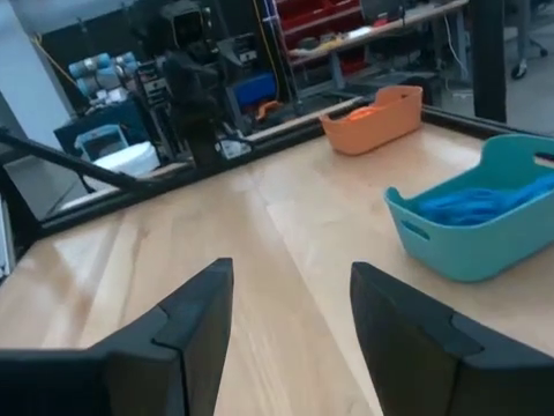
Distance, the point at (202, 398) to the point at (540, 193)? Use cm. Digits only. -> 29.2
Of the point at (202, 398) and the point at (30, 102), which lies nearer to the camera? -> point at (202, 398)
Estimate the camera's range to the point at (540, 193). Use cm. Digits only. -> 27.5
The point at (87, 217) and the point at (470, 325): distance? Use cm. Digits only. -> 73.5
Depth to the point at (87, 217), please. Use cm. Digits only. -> 69.0
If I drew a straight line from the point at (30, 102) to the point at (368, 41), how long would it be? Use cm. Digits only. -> 345.7
